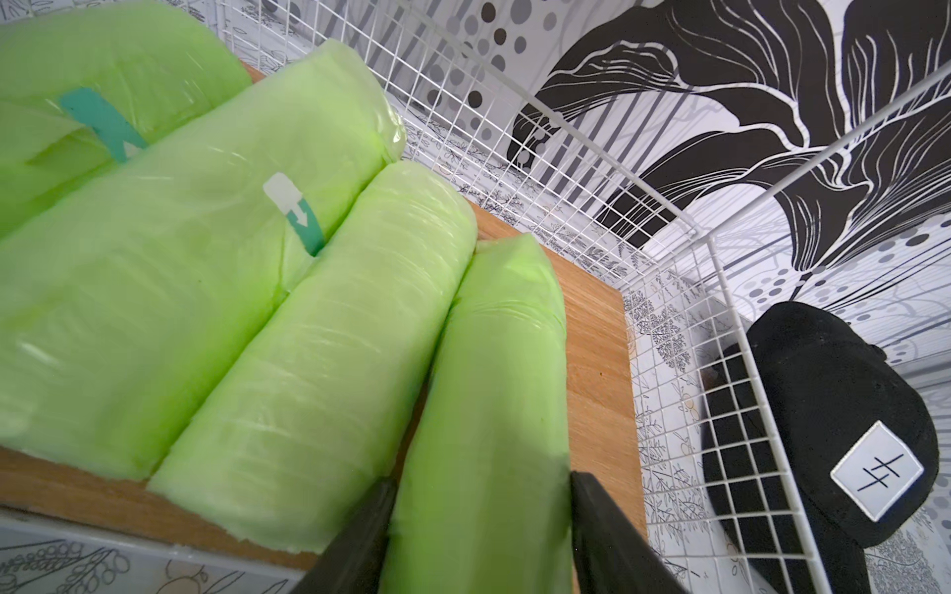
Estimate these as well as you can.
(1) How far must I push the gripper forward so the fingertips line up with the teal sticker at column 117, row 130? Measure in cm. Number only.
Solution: 4
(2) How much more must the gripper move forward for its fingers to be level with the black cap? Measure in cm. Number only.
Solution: 11
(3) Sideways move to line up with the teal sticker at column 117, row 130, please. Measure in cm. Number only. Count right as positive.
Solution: -10
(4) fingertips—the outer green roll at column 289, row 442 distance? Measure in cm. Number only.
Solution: 5
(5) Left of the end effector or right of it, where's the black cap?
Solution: right
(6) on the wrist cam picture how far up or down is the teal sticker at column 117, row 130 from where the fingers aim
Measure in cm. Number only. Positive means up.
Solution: 9
